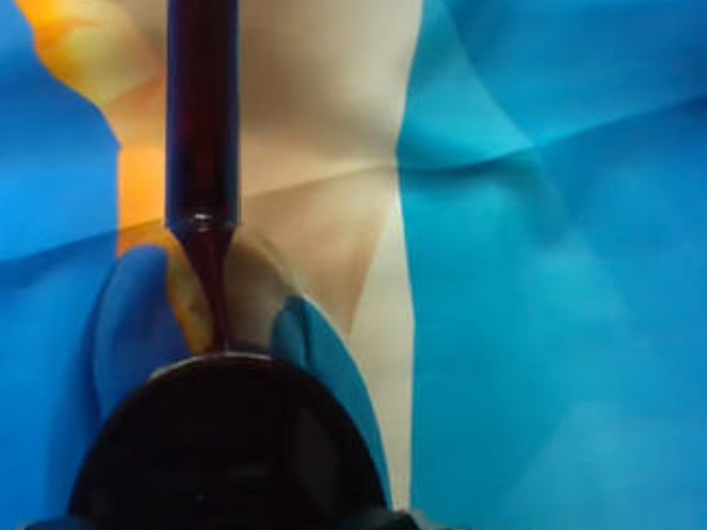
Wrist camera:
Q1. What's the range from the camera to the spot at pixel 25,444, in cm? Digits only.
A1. 41.5

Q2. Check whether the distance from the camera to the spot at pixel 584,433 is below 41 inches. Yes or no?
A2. Yes.

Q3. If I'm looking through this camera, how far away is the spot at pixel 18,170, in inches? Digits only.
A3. 15.4

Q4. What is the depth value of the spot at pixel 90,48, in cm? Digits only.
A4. 38.0

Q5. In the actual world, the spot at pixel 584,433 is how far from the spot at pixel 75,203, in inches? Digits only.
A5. 9.6

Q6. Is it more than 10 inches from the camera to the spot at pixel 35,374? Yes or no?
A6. Yes.

